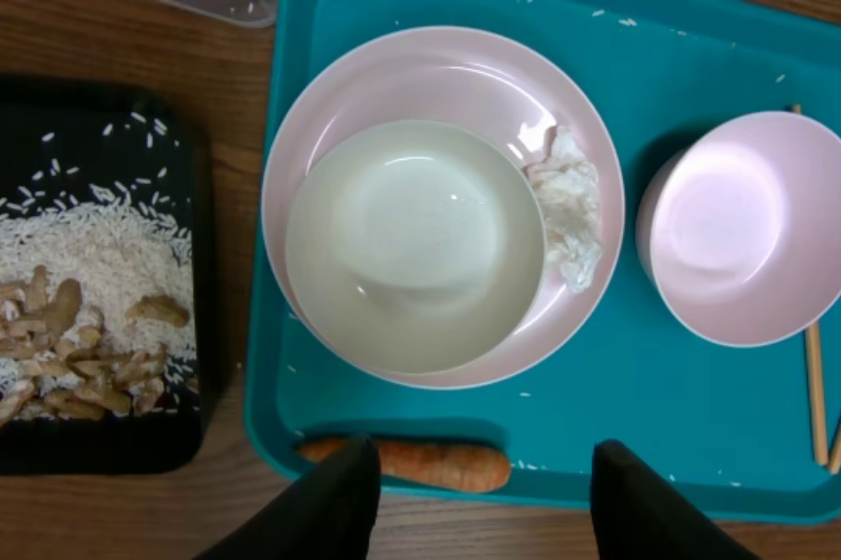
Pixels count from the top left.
Tell me: which way should the gripper move sideways to avoid the white bowl at 415,234, left or right?
Answer:
right
Which vertical image direction should the gripper follow to line up with the round plate at 452,75?
Answer:
up
Quick check: is the gripper on the right side of the round plate at 452,75? Return a boolean.
Answer:
true
